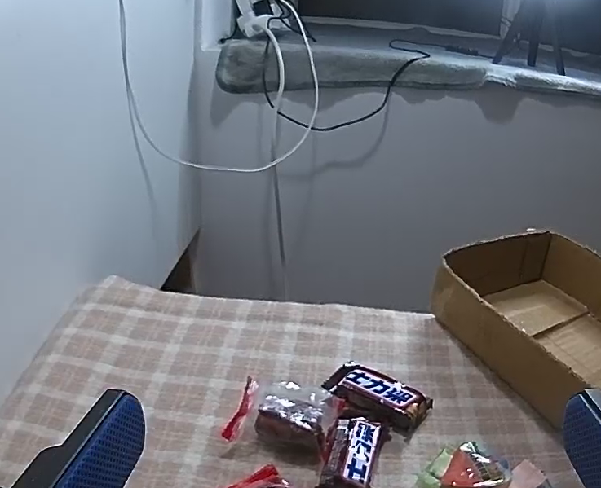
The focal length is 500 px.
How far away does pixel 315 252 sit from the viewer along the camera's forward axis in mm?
883

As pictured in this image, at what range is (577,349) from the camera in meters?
0.401

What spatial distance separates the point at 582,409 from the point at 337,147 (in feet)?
2.396

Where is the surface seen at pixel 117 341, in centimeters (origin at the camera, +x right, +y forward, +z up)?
(-16.0, 41.0, -8.4)

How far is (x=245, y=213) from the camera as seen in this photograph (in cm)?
86.7

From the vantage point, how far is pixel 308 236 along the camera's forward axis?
87.1 cm

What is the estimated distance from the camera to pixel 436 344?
0.420 m

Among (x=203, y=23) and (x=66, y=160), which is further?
(x=203, y=23)

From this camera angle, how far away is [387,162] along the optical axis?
31.29 inches

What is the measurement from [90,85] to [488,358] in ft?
1.485

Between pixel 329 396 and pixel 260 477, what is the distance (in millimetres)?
75

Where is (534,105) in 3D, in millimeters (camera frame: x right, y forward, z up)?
(369, 718, 224)

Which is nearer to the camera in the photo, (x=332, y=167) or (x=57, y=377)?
(x=57, y=377)

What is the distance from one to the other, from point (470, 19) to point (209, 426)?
1428 millimetres

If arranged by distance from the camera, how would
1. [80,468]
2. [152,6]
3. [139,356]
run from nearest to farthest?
[80,468] < [139,356] < [152,6]

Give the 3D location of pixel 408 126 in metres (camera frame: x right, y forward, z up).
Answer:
(0.168, 0.765, 0.186)

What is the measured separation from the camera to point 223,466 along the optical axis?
0.305 meters

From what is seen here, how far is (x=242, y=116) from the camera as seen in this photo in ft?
2.591

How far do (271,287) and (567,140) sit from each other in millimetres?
586

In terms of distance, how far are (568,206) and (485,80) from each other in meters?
0.274

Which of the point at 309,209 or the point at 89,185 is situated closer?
the point at 89,185

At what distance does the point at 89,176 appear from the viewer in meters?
0.484

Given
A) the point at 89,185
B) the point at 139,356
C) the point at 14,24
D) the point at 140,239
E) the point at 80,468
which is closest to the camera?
the point at 80,468
